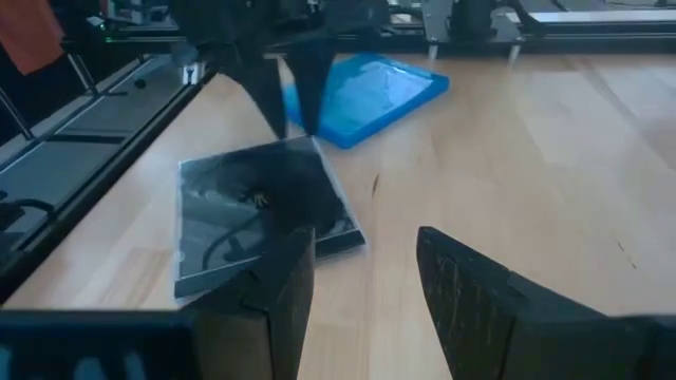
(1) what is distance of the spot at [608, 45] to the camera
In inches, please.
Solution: Approximately 18.1 inches
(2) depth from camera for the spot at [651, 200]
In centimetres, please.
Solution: Approximately 25.6 centimetres
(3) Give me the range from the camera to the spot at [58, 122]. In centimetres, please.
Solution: Approximately 178.2 centimetres
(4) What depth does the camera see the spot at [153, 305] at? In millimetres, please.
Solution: Approximately 208 millimetres
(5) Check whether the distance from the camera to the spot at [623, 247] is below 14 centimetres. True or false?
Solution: False
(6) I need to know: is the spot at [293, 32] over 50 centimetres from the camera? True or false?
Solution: False
